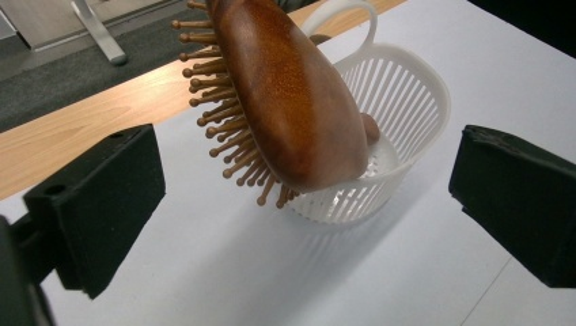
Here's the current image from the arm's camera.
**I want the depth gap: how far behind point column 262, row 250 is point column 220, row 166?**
4.0 centimetres

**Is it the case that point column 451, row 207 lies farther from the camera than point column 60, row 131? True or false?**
false

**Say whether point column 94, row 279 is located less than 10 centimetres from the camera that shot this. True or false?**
true

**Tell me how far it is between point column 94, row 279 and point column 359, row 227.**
21.8 centimetres

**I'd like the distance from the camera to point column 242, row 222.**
24.8 centimetres

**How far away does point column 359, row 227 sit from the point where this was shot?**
25.2 centimetres

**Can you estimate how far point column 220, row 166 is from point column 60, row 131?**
18.5 centimetres

